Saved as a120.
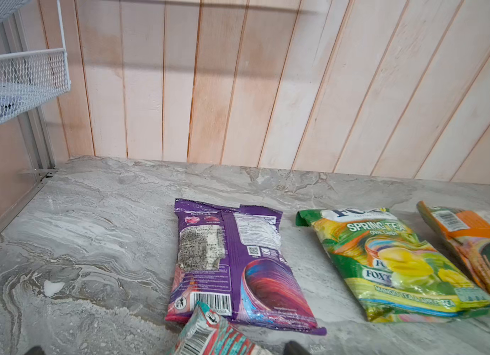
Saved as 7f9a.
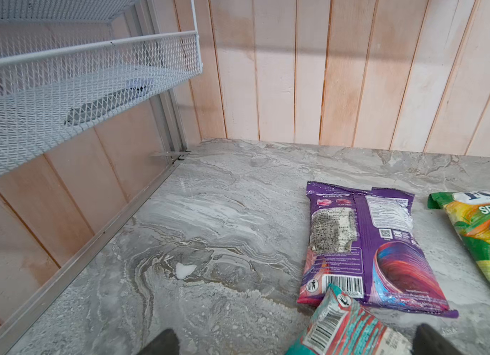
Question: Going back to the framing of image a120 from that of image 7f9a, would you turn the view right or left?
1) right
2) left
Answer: 1

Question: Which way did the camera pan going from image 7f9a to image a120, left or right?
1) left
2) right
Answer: 2

